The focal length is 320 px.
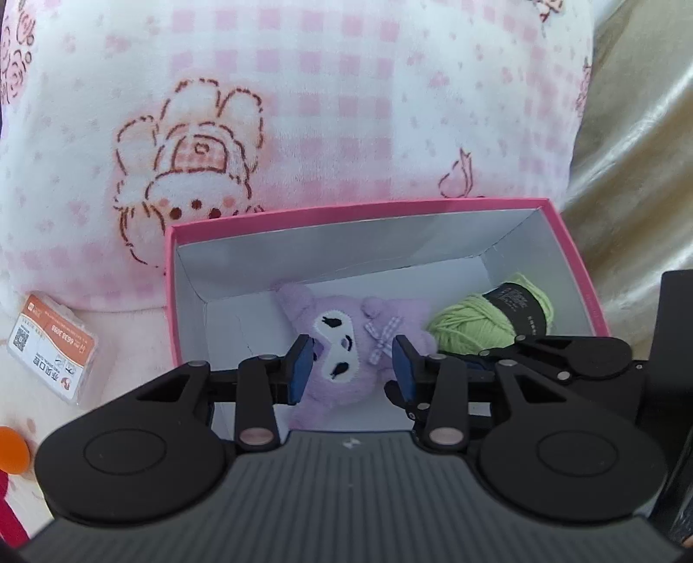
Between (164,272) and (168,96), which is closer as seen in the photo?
(168,96)

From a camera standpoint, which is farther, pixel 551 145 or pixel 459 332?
pixel 551 145

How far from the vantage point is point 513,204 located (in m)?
0.226

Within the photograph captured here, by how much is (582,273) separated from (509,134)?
0.139 meters

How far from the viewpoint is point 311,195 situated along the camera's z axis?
0.211 metres

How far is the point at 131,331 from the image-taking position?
19.9cm

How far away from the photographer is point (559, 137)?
0.283 m

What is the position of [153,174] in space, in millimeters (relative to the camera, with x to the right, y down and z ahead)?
(-114, -54, 158)

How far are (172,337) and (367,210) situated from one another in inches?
4.71

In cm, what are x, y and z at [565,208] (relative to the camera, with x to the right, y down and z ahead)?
(42.0, -11.5, 52.1)

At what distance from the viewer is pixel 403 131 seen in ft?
0.714

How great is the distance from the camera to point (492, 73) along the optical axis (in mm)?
213

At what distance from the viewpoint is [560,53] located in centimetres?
22.1

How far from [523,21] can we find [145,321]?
15.74 inches

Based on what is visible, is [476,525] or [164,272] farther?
[164,272]

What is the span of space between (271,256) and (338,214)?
0.050 m

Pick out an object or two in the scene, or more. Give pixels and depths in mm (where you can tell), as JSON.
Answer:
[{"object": "plush toy", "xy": [347, 342], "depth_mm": 207}, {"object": "pink checked pillow", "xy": [347, 108], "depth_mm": 195}, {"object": "small orange-and-white card packet", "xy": [52, 347]}, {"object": "box", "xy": [347, 217], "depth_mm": 178}]

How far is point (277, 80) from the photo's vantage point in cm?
16.8
